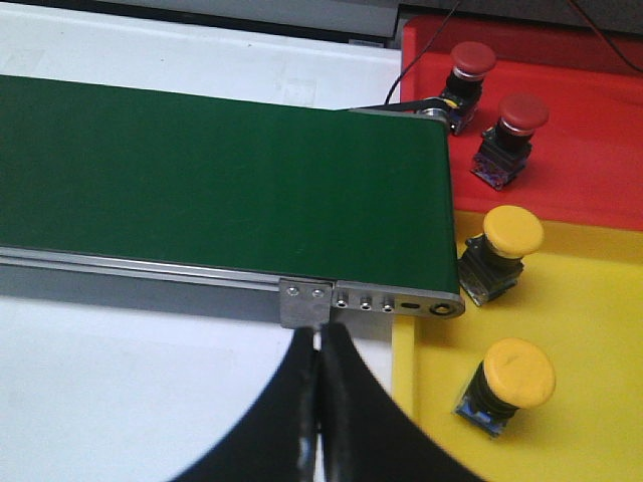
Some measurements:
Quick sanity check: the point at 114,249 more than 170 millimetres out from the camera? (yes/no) yes
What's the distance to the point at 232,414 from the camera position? 320 millimetres
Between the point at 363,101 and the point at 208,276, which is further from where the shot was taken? the point at 363,101
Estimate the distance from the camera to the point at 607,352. 351 millimetres
